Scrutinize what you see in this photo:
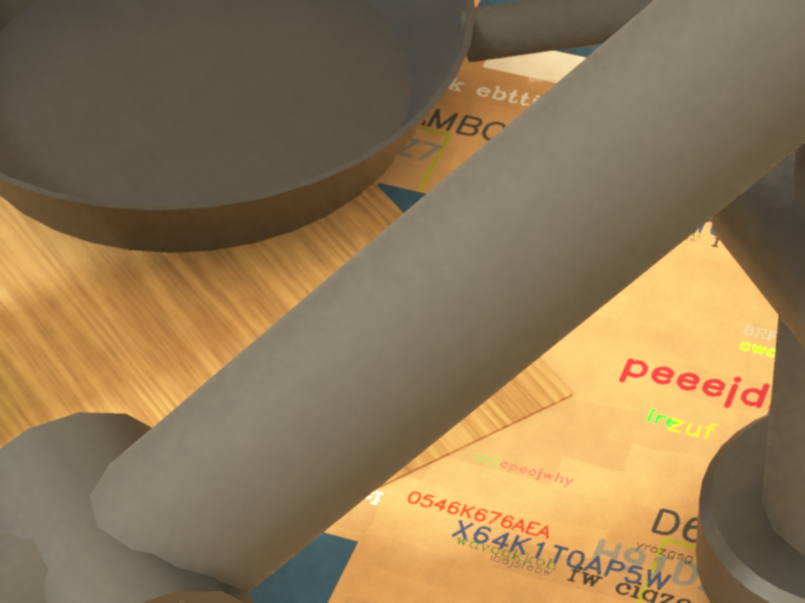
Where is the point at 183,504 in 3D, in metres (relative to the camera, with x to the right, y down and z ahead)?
(-0.069, 0.064, 0.942)

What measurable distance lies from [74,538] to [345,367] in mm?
111

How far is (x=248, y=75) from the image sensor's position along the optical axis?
49.64 inches

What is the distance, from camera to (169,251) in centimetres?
118.8

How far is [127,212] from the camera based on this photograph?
1147mm

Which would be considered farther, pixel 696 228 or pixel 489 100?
pixel 489 100

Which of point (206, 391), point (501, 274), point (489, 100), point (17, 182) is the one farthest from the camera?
point (489, 100)

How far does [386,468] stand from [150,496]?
7.6 centimetres

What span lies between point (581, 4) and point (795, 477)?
0.28 m

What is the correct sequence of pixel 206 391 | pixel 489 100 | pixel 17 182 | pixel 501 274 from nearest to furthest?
1. pixel 501 274
2. pixel 206 391
3. pixel 17 182
4. pixel 489 100

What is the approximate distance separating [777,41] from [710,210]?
6.1cm

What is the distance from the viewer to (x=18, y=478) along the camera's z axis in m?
0.98

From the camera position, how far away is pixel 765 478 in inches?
40.58

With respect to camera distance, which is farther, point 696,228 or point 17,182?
point 17,182

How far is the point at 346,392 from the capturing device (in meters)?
0.92

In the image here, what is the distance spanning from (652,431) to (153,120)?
10.40 inches

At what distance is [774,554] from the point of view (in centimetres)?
102.3

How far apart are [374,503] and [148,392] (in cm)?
10.3

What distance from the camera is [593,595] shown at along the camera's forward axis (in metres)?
1.06

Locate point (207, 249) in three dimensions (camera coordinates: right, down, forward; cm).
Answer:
(-7.7, -2.0, 118.9)

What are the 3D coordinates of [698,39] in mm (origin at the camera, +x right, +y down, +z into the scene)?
(85, -76, 863)

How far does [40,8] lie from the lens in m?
1.30

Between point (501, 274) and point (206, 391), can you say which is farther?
point (206, 391)
